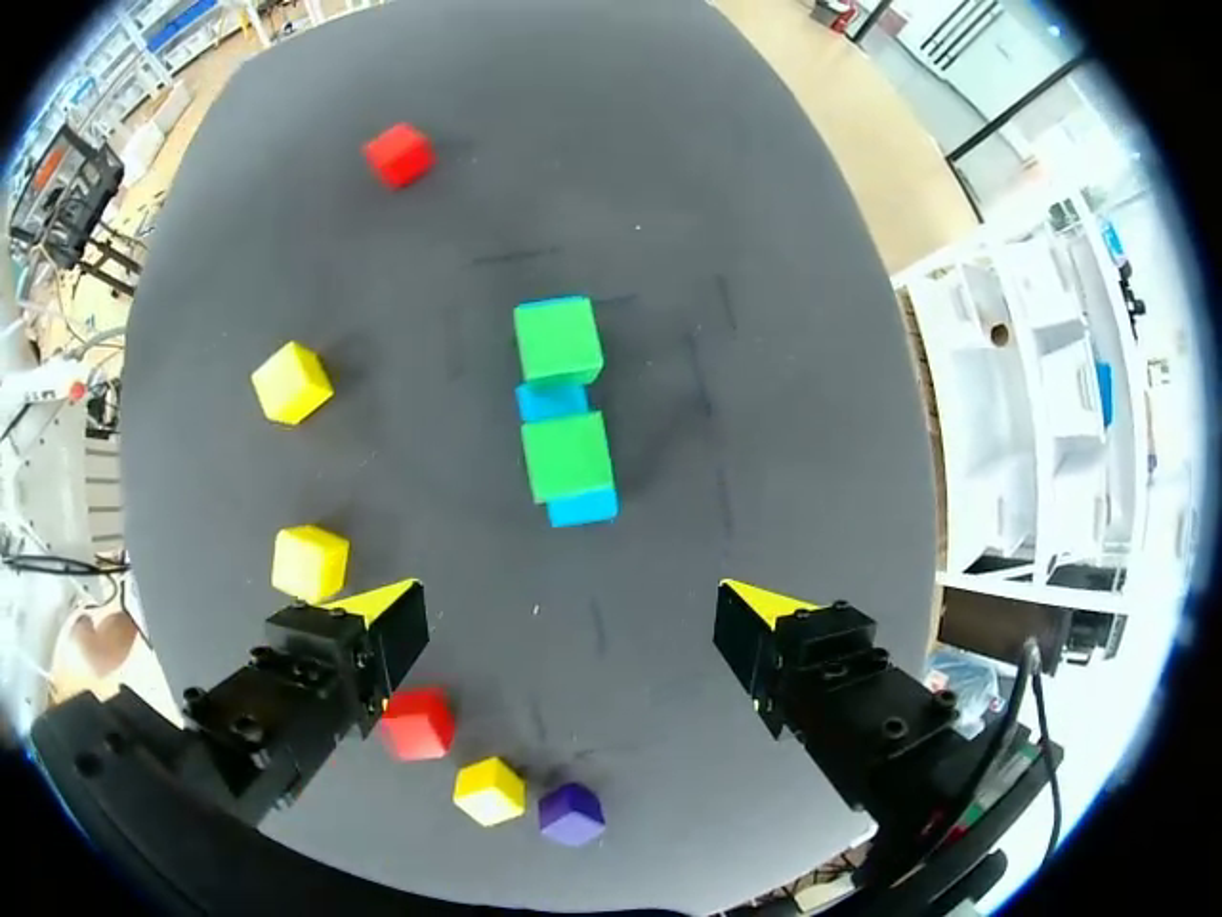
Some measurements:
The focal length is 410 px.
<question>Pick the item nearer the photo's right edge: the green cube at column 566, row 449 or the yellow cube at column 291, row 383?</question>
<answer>the green cube</answer>
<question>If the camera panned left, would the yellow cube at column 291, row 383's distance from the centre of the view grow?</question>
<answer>no</answer>
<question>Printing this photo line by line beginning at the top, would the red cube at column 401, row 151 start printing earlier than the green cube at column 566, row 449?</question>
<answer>yes</answer>
